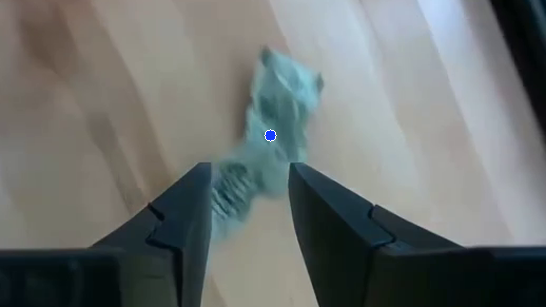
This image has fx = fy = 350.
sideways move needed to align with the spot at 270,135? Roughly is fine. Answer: right by 9 mm
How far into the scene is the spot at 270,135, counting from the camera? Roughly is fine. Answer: 148 mm
